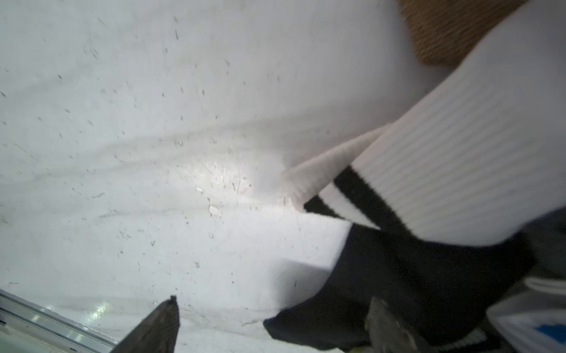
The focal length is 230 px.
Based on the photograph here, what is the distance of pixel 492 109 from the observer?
0.071 meters

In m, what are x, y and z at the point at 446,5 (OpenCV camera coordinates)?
(0.051, -0.050, 0.076)

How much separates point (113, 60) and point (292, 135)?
10.1 cm

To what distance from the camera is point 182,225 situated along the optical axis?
0.491 feet

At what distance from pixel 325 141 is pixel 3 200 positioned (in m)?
0.268

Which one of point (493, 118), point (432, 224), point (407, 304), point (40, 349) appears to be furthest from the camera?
point (40, 349)

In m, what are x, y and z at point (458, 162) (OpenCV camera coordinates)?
(0.059, -0.004, 0.081)

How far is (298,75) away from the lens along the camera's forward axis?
0.339ft

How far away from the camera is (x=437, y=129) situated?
80 millimetres

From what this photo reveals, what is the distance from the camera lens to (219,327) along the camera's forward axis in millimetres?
181

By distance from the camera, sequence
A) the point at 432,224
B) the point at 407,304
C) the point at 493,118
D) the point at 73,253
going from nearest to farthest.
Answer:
the point at 493,118, the point at 432,224, the point at 407,304, the point at 73,253

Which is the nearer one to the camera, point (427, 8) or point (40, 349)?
point (427, 8)

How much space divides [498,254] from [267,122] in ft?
0.390

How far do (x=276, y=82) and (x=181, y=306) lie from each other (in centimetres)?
17.7

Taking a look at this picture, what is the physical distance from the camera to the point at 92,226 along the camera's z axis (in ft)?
0.557

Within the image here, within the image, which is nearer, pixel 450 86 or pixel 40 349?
pixel 450 86

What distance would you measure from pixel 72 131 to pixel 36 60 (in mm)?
39

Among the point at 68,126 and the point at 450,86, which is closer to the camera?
the point at 450,86

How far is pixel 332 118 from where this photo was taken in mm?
107

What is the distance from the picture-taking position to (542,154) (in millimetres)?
69

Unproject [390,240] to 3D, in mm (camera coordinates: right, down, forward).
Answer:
(53, 30, 117)

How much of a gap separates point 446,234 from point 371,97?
0.200ft

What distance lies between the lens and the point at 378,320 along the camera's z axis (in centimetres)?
9.0
